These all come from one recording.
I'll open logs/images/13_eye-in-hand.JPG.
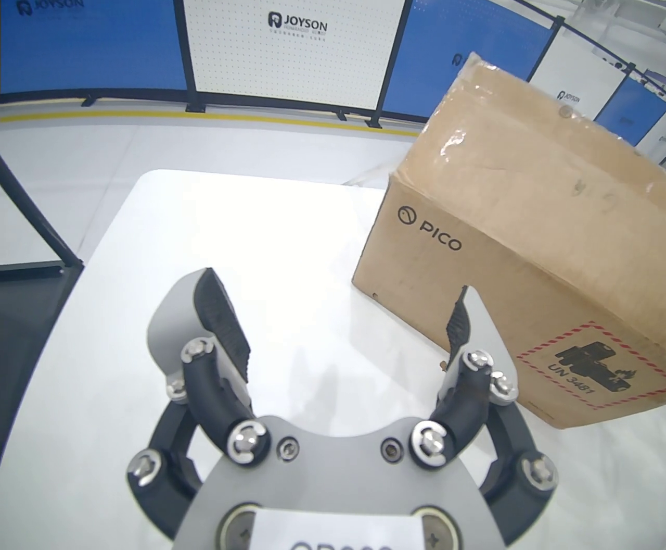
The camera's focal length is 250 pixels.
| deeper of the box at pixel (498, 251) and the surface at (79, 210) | the surface at (79, 210) |
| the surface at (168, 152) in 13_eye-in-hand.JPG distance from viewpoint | 145 cm |
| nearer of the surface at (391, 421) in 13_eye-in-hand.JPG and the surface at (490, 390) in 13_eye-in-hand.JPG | the surface at (490, 390) in 13_eye-in-hand.JPG |
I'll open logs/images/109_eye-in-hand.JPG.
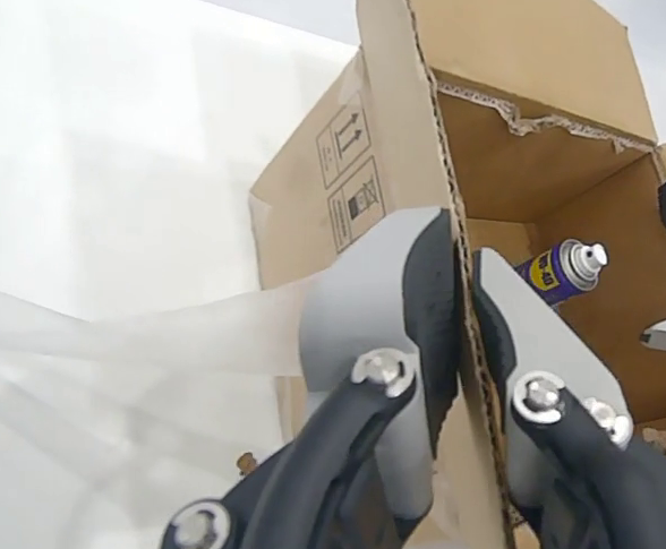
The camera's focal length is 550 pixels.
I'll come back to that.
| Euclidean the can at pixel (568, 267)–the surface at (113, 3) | 38 cm |
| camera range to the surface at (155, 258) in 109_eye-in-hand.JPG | 36 cm |
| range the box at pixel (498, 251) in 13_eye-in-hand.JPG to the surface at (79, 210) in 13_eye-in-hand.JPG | 160 cm |
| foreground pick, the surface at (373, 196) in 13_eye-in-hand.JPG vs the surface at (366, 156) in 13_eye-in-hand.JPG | the surface at (373, 196) in 13_eye-in-hand.JPG |
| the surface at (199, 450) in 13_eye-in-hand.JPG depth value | 20 cm |
